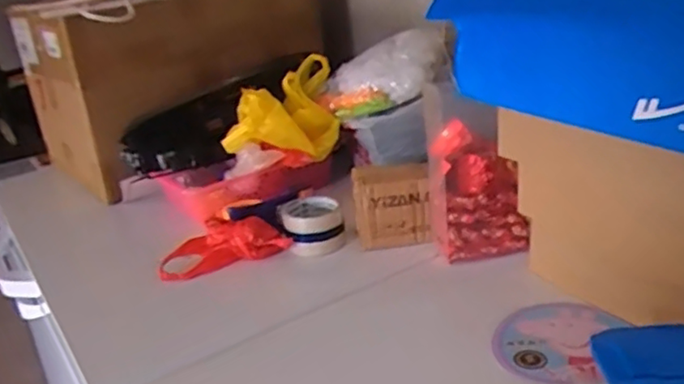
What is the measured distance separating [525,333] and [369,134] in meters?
0.503

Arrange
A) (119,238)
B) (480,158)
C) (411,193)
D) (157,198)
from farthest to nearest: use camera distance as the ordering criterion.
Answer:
(119,238), (157,198), (411,193), (480,158)

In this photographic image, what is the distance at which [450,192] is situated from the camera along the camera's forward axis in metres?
0.851

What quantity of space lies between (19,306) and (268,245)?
0.434 m

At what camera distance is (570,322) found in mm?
726

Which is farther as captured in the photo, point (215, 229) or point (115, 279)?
point (115, 279)

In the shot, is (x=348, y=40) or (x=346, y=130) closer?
(x=346, y=130)

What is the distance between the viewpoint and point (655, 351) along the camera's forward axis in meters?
0.562

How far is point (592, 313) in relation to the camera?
741 millimetres

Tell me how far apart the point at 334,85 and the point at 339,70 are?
1.20 inches

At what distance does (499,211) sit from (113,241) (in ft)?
2.775

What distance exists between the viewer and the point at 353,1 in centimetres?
140.0

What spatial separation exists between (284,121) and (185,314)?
0.536 metres

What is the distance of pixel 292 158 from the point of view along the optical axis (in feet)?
3.547

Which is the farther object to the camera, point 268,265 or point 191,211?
point 191,211

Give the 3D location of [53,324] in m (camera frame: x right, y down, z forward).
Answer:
(-0.470, 0.216, 1.064)

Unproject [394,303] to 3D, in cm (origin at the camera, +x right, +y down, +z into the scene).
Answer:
(7.0, 15.0, 87.6)

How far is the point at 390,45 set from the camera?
3.558 ft

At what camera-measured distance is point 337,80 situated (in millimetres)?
1145

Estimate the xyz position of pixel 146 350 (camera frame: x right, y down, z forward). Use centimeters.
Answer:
(-44.2, 35.8, 147.2)

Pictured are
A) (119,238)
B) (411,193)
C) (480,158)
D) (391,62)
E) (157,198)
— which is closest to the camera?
(480,158)

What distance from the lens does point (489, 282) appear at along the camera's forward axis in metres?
0.867

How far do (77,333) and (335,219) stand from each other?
0.911m
